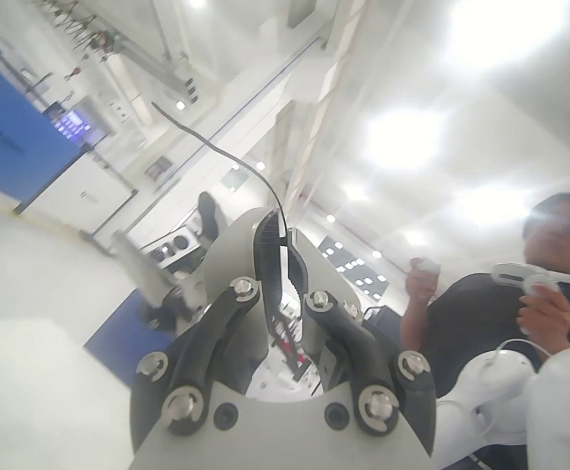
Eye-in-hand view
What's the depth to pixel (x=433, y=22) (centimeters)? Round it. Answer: It's about 397cm away.
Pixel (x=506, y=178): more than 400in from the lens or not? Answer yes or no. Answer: no
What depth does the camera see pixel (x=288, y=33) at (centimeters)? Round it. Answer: About 466cm.
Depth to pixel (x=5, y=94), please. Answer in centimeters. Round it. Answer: Roughly 209cm from the viewpoint.
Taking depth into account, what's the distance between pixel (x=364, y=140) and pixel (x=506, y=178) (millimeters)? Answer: Around 3005mm, point to point.
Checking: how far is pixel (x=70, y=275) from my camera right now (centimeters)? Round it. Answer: Roughly 254cm.
